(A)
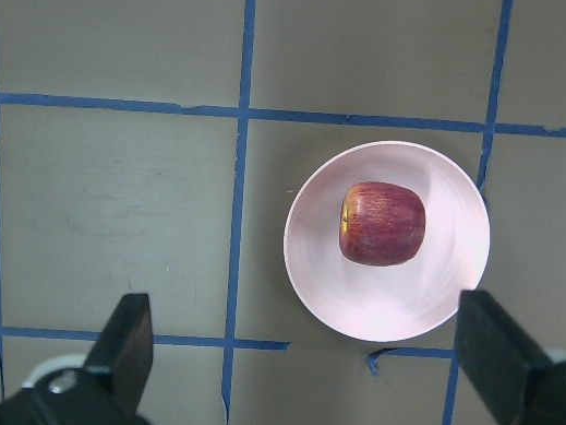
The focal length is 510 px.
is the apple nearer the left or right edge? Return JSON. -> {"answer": "right"}
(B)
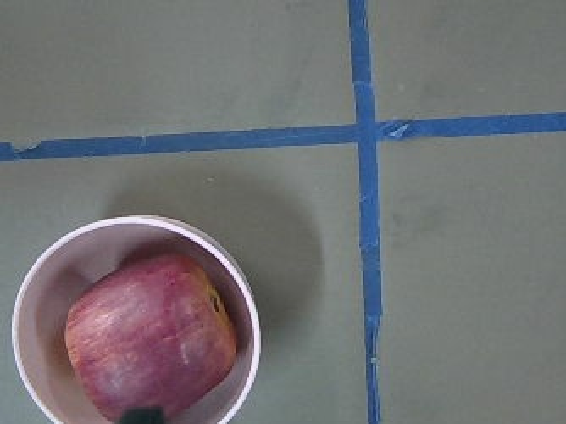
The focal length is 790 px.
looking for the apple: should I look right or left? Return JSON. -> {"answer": "left"}
